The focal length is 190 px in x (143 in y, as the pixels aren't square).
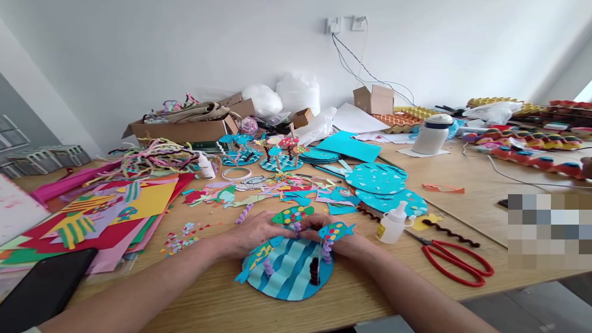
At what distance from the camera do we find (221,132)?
2.164ft

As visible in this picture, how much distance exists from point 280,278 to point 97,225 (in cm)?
40.0

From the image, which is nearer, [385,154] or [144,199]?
[144,199]

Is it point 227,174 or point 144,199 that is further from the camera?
point 227,174

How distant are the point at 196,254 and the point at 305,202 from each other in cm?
26.3

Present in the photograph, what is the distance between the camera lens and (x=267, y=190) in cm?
49.0

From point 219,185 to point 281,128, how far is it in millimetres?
679

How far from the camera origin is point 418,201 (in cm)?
45.5

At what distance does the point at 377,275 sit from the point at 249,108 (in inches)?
35.72

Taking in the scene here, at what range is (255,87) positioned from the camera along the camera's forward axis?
39.99 inches

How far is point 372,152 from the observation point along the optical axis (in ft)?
2.316

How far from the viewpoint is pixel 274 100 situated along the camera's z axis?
3.263 feet

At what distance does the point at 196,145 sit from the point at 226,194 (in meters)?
0.359

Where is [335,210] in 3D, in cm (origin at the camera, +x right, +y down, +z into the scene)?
(8.5, 12.6, 42.1)

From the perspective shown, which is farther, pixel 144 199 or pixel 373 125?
pixel 373 125

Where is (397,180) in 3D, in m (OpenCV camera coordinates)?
(0.272, 0.048, 0.531)

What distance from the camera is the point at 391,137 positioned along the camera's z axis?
36.09 inches

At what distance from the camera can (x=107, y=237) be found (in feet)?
1.083

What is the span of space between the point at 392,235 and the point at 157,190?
54.5 centimetres

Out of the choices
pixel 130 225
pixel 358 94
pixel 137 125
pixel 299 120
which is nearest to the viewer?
pixel 130 225

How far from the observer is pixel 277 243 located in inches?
9.60

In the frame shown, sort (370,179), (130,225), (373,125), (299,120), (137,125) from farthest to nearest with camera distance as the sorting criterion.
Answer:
(373,125)
(299,120)
(137,125)
(370,179)
(130,225)

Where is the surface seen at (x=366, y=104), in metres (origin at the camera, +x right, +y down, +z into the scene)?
(0.426, -0.500, 1.156)
